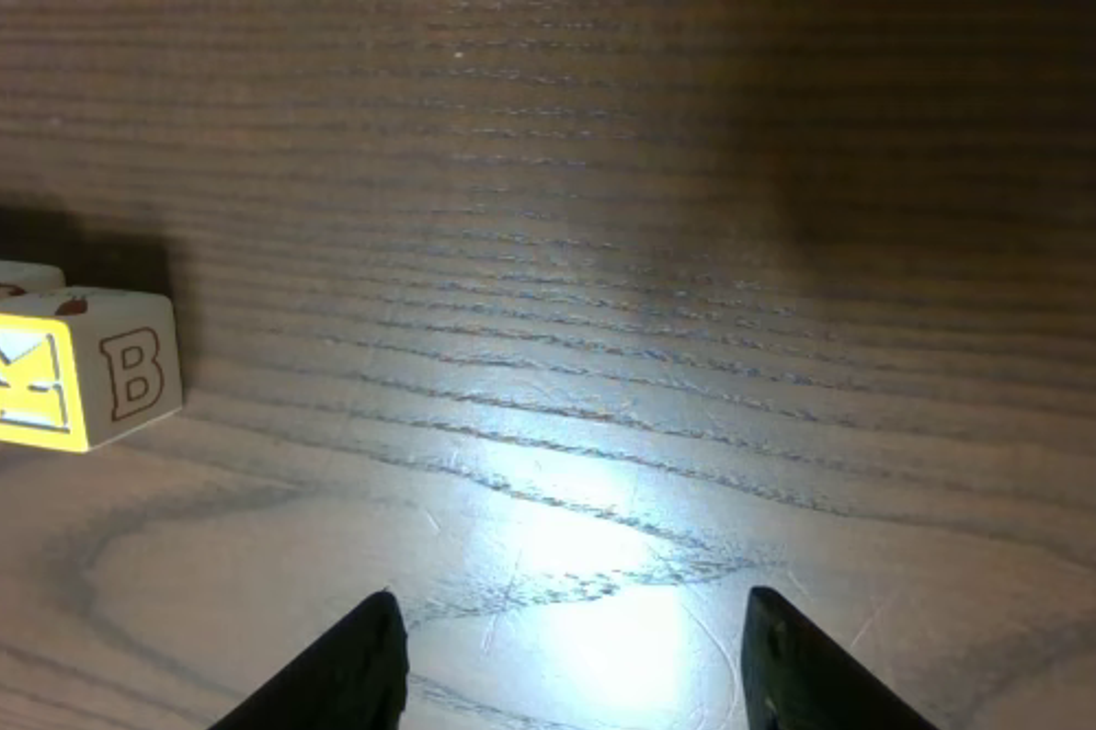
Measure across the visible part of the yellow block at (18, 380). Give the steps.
Actual size: about 2.9 cm
Edge pixels: (9, 315), (28, 443)
Apparent size = sqrt((28 - 9)^2 + (443 - 315)^2) = 129 px
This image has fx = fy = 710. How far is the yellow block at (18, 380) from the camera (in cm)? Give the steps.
Depth = focal length * actual size / apparent size = 710 * 2.9 / 129 = 16.0 cm
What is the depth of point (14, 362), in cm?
14.8
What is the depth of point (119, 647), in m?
0.209
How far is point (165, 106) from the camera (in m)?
0.157
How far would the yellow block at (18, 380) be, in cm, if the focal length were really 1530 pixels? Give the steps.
Depth = focal length * actual size / apparent size = 1530 * 2.9 / 129 = 34.4 cm
